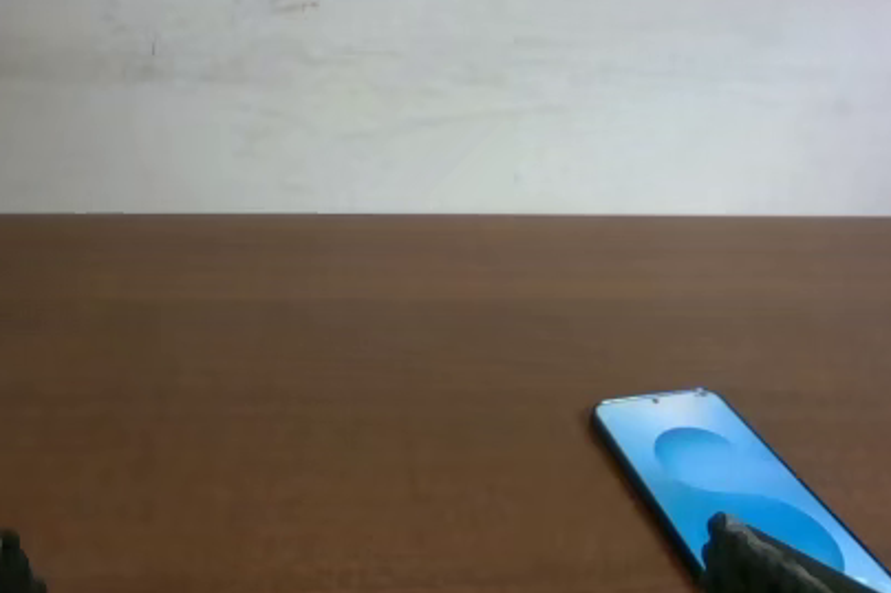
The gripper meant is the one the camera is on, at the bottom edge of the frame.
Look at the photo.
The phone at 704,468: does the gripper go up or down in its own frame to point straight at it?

down

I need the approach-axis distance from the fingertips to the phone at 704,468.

approx. 20.3 cm

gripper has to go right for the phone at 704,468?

yep

